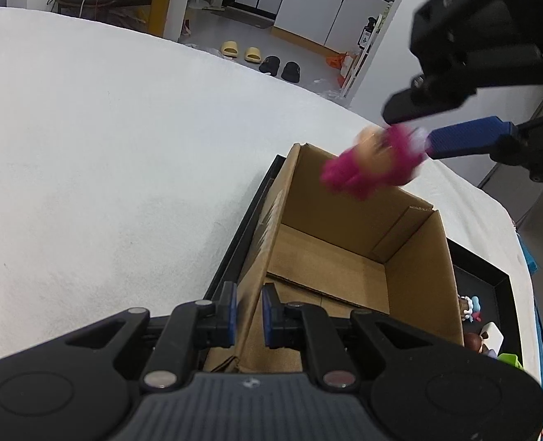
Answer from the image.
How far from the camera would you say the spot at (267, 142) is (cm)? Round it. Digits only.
42
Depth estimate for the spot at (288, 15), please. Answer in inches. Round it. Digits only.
86
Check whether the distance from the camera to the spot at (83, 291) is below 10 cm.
no
